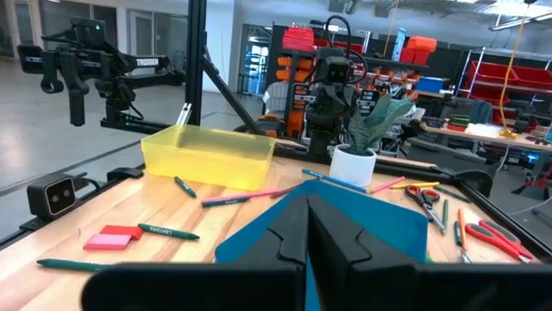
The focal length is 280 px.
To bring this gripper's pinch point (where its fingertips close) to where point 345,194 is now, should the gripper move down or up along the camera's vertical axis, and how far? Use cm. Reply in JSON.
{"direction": "down", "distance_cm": 4.2}

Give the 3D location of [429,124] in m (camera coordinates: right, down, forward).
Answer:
(1.226, -0.260, 2.250)

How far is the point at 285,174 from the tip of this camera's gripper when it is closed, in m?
0.537

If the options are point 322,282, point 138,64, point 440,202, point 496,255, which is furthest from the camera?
point 138,64

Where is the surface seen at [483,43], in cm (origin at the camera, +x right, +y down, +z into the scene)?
(336.1, -185.1, 452.0)

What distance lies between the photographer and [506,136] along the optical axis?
7.020 ft

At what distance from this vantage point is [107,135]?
10.621 ft

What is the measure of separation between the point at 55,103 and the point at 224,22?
2.837 metres

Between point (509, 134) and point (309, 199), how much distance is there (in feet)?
9.292

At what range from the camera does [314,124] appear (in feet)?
2.420

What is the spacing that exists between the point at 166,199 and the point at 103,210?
9.3 centimetres

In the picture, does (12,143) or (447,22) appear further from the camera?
(447,22)

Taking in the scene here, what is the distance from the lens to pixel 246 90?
15.842 ft

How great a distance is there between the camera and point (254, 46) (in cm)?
463.6

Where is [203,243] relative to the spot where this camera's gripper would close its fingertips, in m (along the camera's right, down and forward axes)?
(-0.110, 0.097, 0.264)

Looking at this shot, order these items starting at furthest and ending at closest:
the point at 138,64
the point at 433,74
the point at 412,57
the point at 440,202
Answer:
the point at 433,74 → the point at 412,57 → the point at 138,64 → the point at 440,202

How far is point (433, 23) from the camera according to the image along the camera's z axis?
4.562m

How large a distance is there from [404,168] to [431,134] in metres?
1.714

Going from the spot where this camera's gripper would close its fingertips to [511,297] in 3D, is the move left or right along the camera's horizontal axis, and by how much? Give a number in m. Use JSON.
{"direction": "right", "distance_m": 0.019}

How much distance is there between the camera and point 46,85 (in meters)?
0.614

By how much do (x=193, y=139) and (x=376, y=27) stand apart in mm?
4881

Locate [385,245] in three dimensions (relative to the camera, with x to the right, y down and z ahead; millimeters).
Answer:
(25, 21, 65)

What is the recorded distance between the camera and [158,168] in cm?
57.8

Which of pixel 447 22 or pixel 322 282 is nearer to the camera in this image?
pixel 322 282

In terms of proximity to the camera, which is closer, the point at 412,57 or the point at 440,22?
the point at 412,57

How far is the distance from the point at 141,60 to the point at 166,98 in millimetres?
4347

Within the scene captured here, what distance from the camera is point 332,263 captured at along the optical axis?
0.070m
